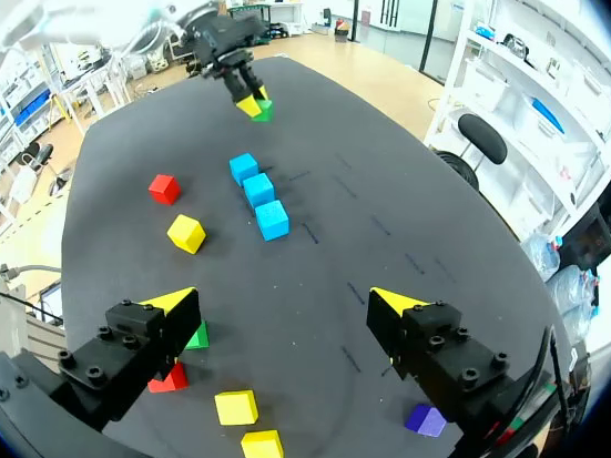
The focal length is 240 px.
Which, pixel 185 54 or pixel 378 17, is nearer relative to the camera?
pixel 185 54

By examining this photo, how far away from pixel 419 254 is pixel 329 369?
0.172 meters

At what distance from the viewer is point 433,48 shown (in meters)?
2.381

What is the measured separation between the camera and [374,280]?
25.1cm

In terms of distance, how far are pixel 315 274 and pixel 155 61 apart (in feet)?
12.667

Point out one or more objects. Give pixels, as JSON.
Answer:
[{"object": "purple cube", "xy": [426, 420]}]

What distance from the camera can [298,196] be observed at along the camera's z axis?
30.9 cm

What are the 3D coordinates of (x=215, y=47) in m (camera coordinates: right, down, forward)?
(-0.124, -0.254, 0.238)

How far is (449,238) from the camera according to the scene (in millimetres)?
281

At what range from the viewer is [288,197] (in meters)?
0.307

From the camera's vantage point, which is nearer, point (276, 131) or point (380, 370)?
point (380, 370)

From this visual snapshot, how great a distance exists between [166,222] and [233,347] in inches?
7.31

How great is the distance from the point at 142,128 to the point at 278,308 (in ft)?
1.575

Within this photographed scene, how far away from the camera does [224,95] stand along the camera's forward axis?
0.460m

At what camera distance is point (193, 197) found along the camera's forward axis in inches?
11.83

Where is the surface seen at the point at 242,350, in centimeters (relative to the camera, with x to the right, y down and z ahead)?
(-6.0, 12.2, 20.4)

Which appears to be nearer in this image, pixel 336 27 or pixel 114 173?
pixel 114 173

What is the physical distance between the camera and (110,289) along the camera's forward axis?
216 millimetres
